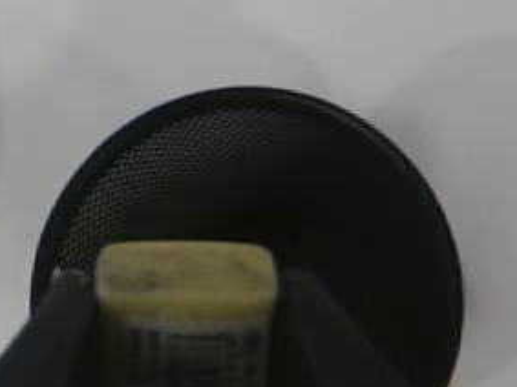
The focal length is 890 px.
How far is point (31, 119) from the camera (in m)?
0.309
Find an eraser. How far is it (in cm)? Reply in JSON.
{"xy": [185, 373], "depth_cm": 10.8}
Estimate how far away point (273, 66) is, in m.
0.299
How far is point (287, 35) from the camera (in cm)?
30.2
